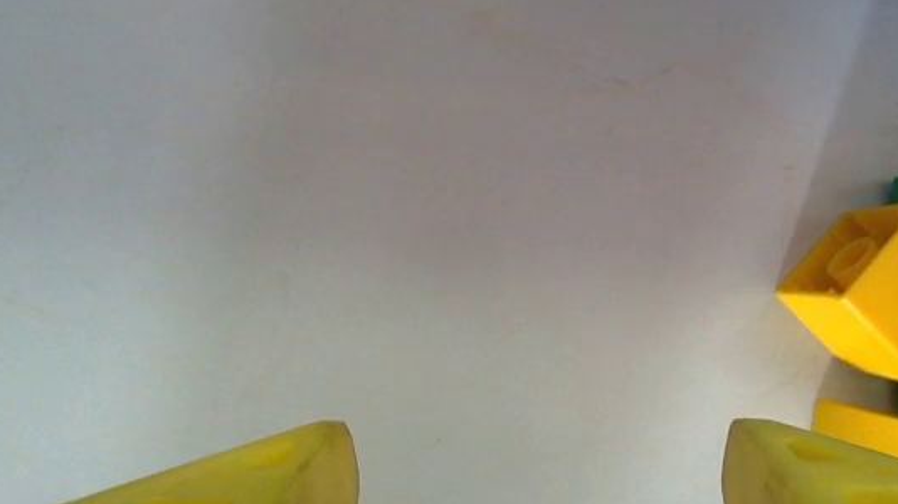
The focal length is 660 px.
To get the yellow brick seen at column 876, row 289 out of the picture by the longest sideways route, do I slide it left or right?

left

Using clock directions with 12 straight ahead, is the yellow brick seen at column 876, row 289 nearer 3 o'clock or 9 o'clock for someone behind the camera facing the same way?

3 o'clock

